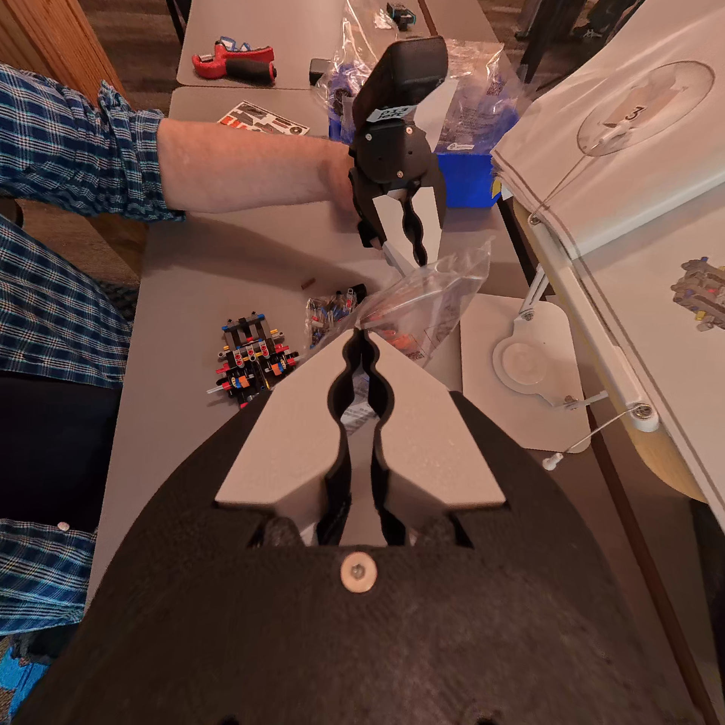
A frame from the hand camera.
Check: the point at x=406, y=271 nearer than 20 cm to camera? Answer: no
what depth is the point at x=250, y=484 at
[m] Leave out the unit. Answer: 0.067
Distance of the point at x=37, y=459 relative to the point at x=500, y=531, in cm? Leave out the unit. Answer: 44.9
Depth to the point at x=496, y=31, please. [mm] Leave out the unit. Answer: 2425
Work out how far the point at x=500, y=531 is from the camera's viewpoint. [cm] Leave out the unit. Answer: 5.9
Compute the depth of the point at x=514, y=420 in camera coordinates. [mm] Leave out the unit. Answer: 395
